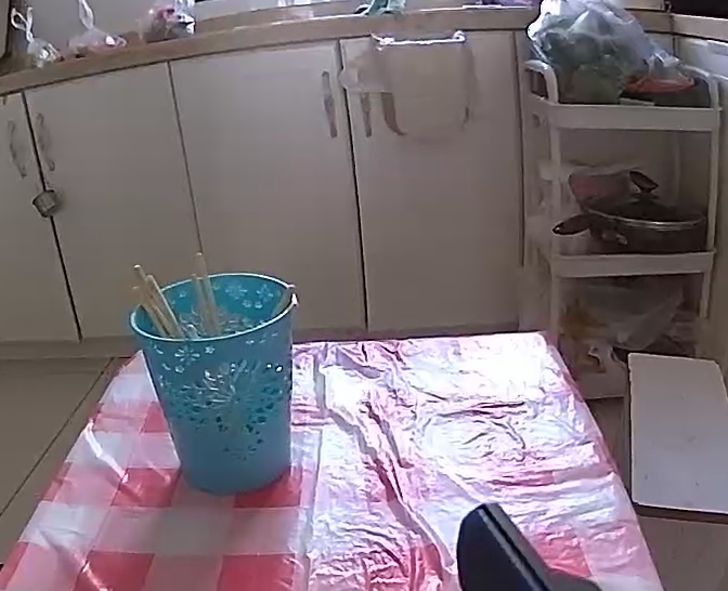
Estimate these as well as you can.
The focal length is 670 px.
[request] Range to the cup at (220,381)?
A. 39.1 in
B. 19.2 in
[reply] B. 19.2 in
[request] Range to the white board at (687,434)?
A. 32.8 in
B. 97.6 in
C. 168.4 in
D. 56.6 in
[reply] A. 32.8 in
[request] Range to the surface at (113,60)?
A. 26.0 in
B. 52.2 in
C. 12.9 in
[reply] B. 52.2 in
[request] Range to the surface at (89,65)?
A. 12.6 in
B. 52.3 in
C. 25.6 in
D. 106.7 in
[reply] B. 52.3 in
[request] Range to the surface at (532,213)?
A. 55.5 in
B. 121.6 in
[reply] A. 55.5 in
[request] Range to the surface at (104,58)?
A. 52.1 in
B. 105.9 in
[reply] A. 52.1 in
